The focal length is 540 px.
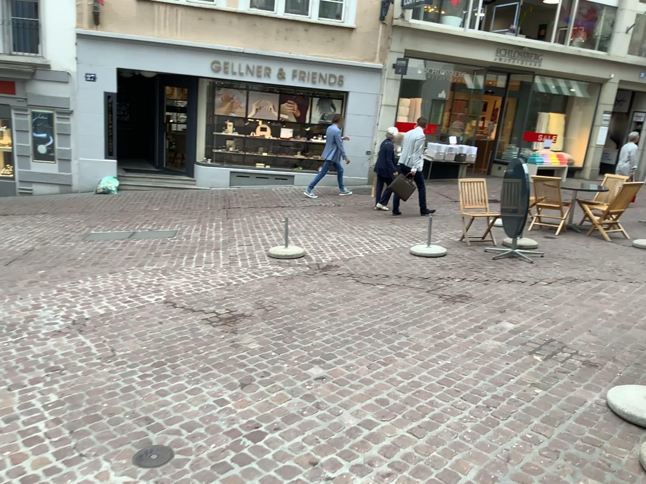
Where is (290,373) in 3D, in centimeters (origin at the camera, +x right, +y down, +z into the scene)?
(-18, 83, 341)

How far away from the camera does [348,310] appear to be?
15.2 ft

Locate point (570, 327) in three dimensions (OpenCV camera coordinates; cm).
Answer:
(203, 69, 431)

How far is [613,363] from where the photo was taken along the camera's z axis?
365 cm

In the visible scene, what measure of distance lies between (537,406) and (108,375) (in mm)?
2580

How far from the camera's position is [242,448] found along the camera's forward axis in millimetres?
2578

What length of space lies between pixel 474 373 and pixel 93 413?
90.1 inches

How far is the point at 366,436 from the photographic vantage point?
2.70 m

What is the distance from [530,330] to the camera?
423 centimetres

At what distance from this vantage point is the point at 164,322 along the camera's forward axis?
4336 millimetres

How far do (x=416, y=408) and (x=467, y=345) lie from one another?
42.5 inches

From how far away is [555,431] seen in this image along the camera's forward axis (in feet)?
9.11

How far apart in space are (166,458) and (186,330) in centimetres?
173

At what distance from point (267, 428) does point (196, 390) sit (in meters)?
0.62

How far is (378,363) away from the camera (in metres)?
3.57

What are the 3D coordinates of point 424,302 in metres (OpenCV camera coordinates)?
(0.97, 0.55, 4.89)

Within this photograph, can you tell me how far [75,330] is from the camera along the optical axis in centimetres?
416
